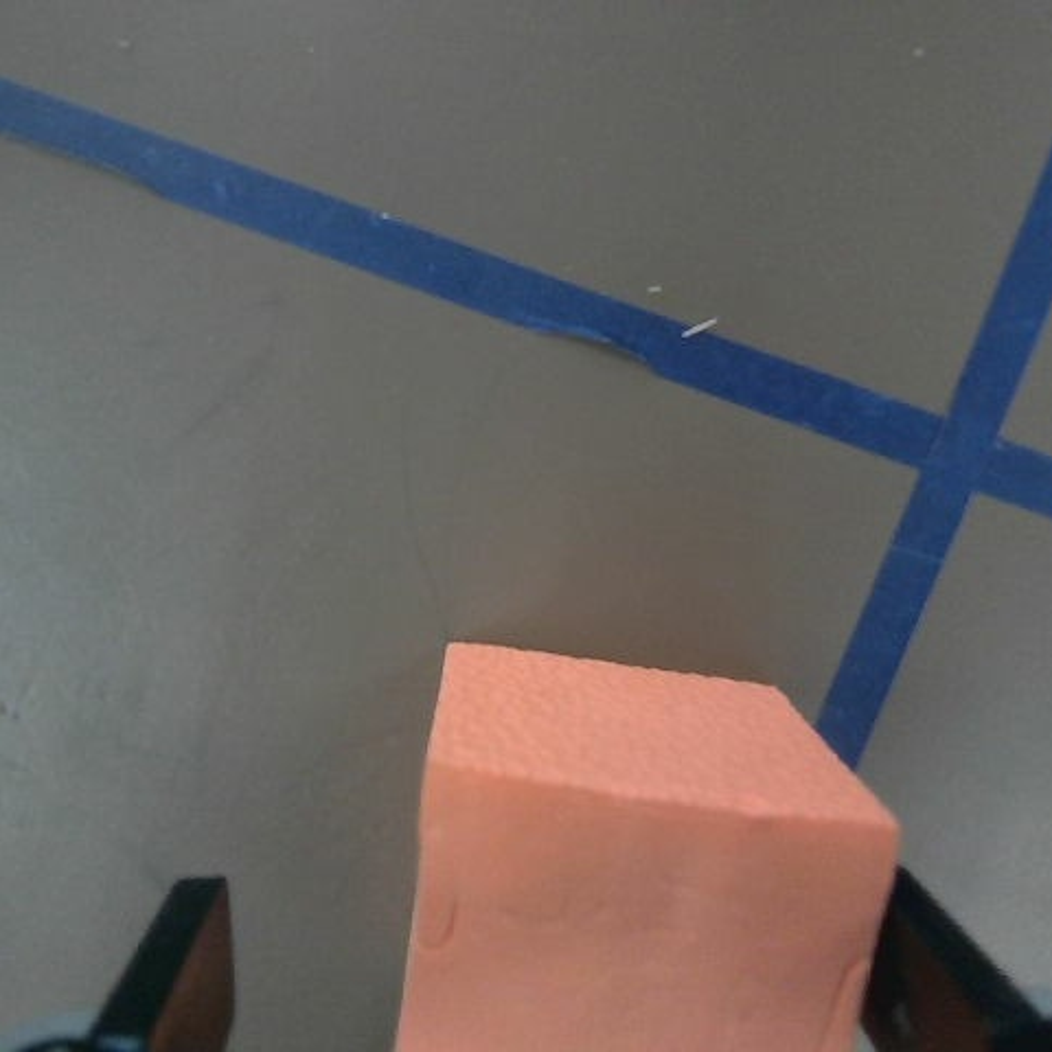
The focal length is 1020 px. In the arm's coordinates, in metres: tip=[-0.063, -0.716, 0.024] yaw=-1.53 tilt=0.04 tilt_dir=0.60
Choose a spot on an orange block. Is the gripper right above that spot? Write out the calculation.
Orange block: at (656, 866)
Going straight down, the gripper lands at: (534, 896)
Gap right in the picture ≈ 0.014 m
Gap up in the picture ≈ 0.018 m
Picture right, in the arm's axes = (cos(yaw), sin(yaw)) = (cos(-1.53), sin(-1.53)) = (0.041, -0.999)
Picture up, in the arm's axes = (-sin(yaw), cos(yaw)) = (0.999, 0.041)
Move = gap right * picture right + gap up * picture up = 0.014 * (0.041, -0.999) + 0.018 * (0.999, 0.041) = (0.019, -0.013) m
New position = tip + move = (-0.063, -0.716) + (0.019, -0.013) = (-0.044, -0.729) m
Length of the move = sqrt(0.019^2 + (-0.013)^2) = 0.023 m
Lined up (within 0.02 m)? 0.023 >= 0.02, so no
